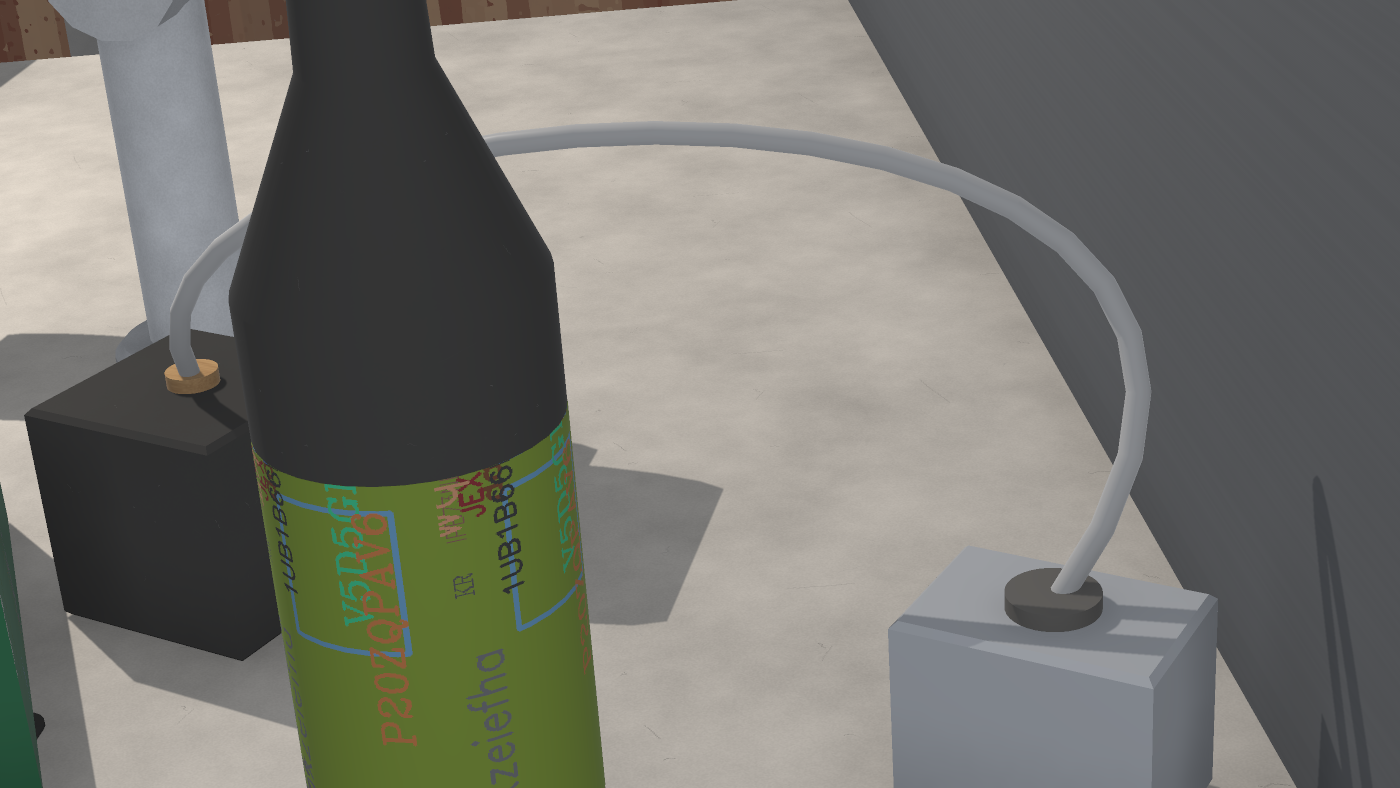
I need the actual distance from pixel x=1176, y=667 to pixel x=801, y=149, not the on-screen one. Reply in plain English.
Answer: The segment joining pixel x=1176, y=667 and pixel x=801, y=149 has a length of 173 mm.
At what distance from the camera does pixel x=925, y=646 appear? Reply in plain English.
Answer: The image puts pixel x=925, y=646 at a depth of 611 mm.
depth from camera for pixel x=1192, y=273
Reply in plain English.
Answer: Pixel x=1192, y=273 sits 698 mm from the camera.
Between pixel x=1192, y=273 and pixel x=231, y=560, what's the distance? Reply in plain English.
Answer: Taking depth into account, pixel x=1192, y=273 and pixel x=231, y=560 are 316 mm apart.
